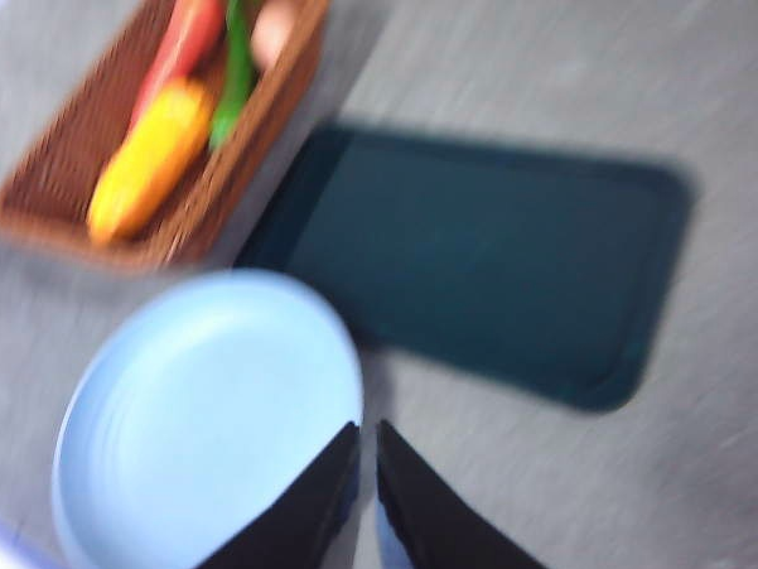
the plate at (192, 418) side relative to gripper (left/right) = left
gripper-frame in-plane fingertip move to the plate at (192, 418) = left: 0.110 meters, down: 0.128 meters
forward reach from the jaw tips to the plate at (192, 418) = 0.207 meters
